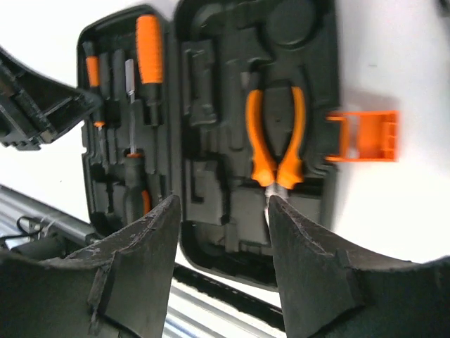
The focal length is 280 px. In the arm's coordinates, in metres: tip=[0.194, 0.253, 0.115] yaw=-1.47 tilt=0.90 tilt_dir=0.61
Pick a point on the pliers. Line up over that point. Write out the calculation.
Pliers: pixel (290, 175)
Spot straight below the gripper: (277, 177)
Offset right in the image ≈ 0.010 m
Offset up in the image ≈ 0.002 m
Image right, in the arm's axes = (cos(yaw), sin(yaw)) = (cos(-1.47), sin(-1.47)) = (0.101, -0.995)
Image up, in the arm's axes = (-sin(yaw), cos(yaw)) = (0.995, 0.101)
Move = offset right * image right + offset up * image up = 0.010 * (0.101, -0.995) + 0.002 * (0.995, 0.101) = (0.003, -0.010) m
Goal = tip + move = (0.194, 0.253) + (0.003, -0.010) = (0.197, 0.243) m
Distance to move = sqrt(0.003^2 + (-0.010)^2) = 0.010 m
Lined up already (within 0.02 m)? 0.010 < 0.02, so yes
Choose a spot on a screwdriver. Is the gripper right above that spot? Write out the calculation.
Screwdriver: pixel (136, 198)
Spot straight below the gripper: (277, 177)
Offset right in the image ≈ -0.163 m
Offset up in the image ≈ -0.039 m
Image right, in the arm's axes = (cos(yaw), sin(yaw)) = (cos(-1.47), sin(-1.47)) = (0.101, -0.995)
Image up, in the arm's axes = (-sin(yaw), cos(yaw)) = (0.995, 0.101)
Move = offset right * image right + offset up * image up = -0.163 * (0.101, -0.995) + (-0.039) * (0.995, 0.101) = (-0.055, 0.158) m
Goal = tip + move = (0.194, 0.253) + (-0.055, 0.158) = (0.139, 0.411) m
Distance to move = sqrt((-0.055)^2 + 0.158^2) = 0.167 m
Lined up (within 0.02 m)? 0.167 >= 0.02, so no
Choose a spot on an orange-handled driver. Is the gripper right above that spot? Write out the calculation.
Orange-handled driver: pixel (149, 40)
Spot straight below the gripper: (277, 177)
Offset right in the image ≈ -0.131 m
Offset up in the image ≈ 0.123 m
Image right, in the arm's axes = (cos(yaw), sin(yaw)) = (cos(-1.47), sin(-1.47)) = (0.101, -0.995)
Image up, in the arm's axes = (-sin(yaw), cos(yaw)) = (0.995, 0.101)
Move = offset right * image right + offset up * image up = -0.131 * (0.101, -0.995) + 0.123 * (0.995, 0.101) = (0.109, 0.143) m
Goal = tip + move = (0.194, 0.253) + (0.109, 0.143) = (0.303, 0.396) m
Distance to move = sqrt(0.109^2 + 0.143^2) = 0.180 m
Lined up (within 0.02 m)? 0.180 >= 0.02, so no
